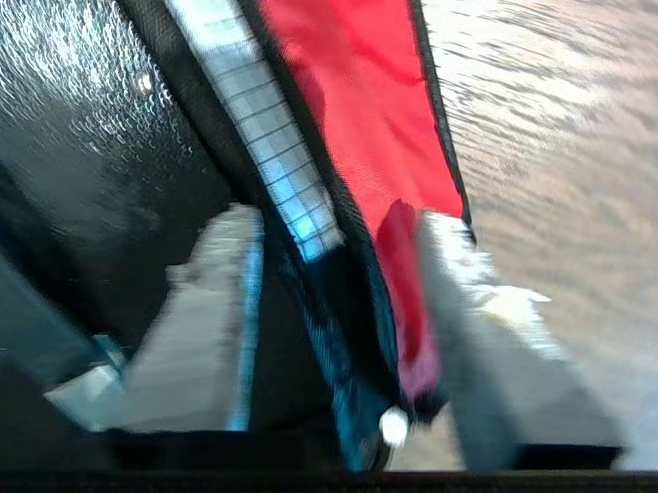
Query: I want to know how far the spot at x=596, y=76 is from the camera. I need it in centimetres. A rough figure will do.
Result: 24 cm
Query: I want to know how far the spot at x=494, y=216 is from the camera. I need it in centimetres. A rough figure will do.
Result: 27 cm
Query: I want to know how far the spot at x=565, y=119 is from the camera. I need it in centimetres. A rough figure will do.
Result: 25 cm
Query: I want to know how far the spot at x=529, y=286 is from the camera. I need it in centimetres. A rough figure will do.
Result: 28 cm
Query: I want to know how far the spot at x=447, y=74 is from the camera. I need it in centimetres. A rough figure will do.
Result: 24 cm
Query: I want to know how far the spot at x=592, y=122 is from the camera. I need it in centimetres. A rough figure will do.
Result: 25 cm
